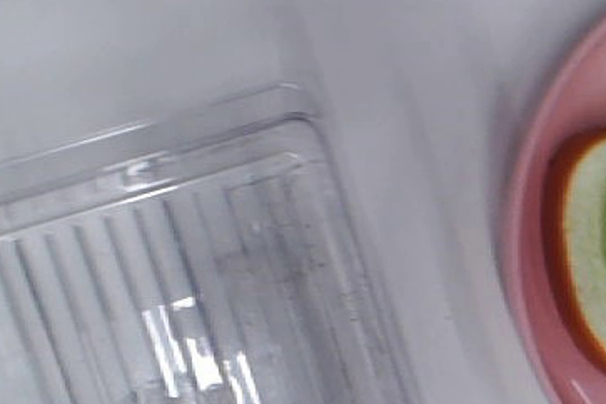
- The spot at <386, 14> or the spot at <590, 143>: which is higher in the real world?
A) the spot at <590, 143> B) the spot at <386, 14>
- A
